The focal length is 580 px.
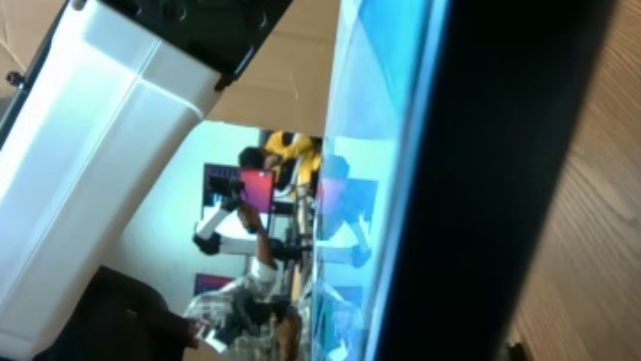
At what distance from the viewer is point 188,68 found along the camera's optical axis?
0.652ft

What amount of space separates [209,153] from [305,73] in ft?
9.438

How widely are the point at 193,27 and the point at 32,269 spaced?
133 mm

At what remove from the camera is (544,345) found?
51.8 centimetres

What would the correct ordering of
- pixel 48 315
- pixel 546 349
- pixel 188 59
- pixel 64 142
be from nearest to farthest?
pixel 188 59 → pixel 64 142 → pixel 48 315 → pixel 546 349

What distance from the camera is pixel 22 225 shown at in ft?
0.783

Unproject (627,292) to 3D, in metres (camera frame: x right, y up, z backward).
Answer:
(0.230, -0.084, -0.409)

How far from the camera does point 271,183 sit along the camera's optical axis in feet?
9.965

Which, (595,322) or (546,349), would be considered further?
(546,349)

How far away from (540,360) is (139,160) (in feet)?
1.457

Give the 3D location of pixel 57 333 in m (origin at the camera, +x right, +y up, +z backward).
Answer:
(-0.123, -0.072, -0.278)

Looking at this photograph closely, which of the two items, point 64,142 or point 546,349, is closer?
point 64,142

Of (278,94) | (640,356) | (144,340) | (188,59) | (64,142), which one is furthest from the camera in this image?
(278,94)

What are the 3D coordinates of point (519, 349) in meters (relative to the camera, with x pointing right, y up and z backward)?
(0.201, -0.170, -0.560)

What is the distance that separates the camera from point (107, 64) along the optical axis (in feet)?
0.656

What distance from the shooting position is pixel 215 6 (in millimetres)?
184

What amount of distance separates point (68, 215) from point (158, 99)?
67 mm

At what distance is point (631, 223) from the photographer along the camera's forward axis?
1.364ft

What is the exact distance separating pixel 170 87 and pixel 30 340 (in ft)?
0.487

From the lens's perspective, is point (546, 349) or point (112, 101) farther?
point (546, 349)

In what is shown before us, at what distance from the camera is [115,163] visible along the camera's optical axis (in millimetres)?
224

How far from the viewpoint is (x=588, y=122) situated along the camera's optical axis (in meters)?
0.489
